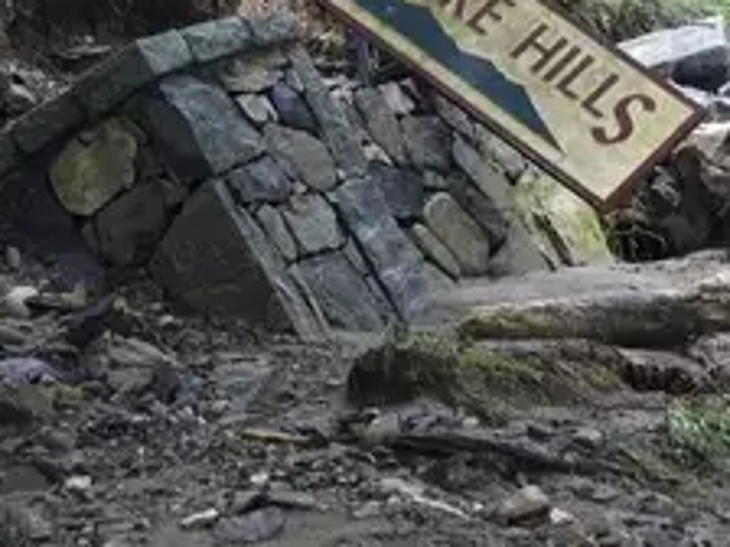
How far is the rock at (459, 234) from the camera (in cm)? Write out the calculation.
Edge pixels: (429, 196), (485, 269)
Real size ~ 38.9 cm
Size in the image = sqrt((485 - 429)**2 + (269 - 196)**2) = 92 px
Focal length ~ 2340 px
Depth = focal length * real size / size in the image = 2340 * 38.9 / 92 = 989.4 cm
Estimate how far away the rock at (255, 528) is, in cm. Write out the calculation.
Edge pixels: (215, 535), (286, 517)
Real size ~ 18.4 cm
Size in the image = sqrt((286 - 215)**2 + (535 - 517)**2) = 73 px
Depth = focal length * real size / size in the image = 2340 * 18.4 / 73 = 589.8 cm
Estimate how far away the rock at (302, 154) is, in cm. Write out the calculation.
Edge pixels: (274, 125), (329, 190)
Real size ~ 32.9 cm
Size in the image = sqrt((329 - 274)**2 + (190 - 125)**2) = 85 px
Depth = focal length * real size / size in the image = 2340 * 32.9 / 85 = 905.7 cm
